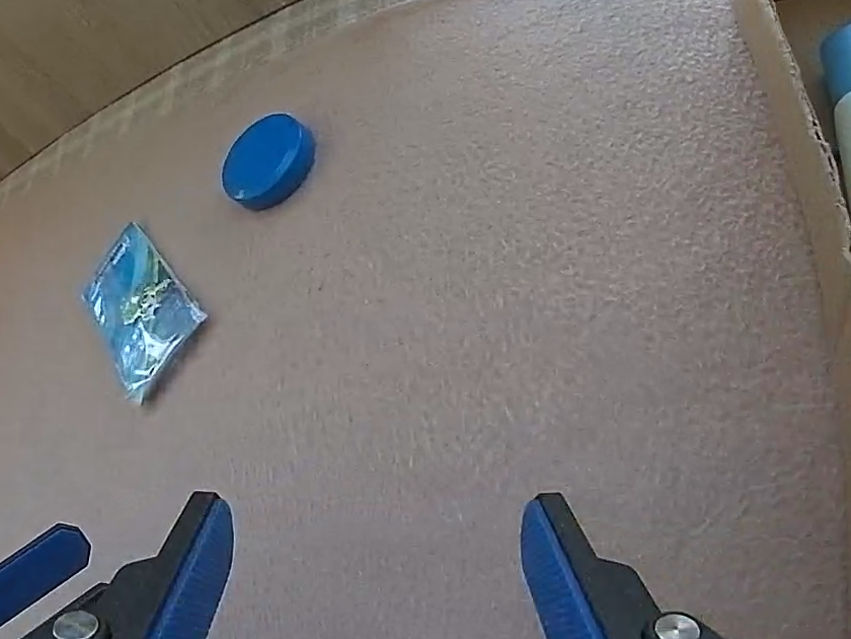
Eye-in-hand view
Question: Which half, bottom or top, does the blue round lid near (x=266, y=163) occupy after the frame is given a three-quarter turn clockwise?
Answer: bottom

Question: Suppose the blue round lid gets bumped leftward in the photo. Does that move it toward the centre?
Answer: no

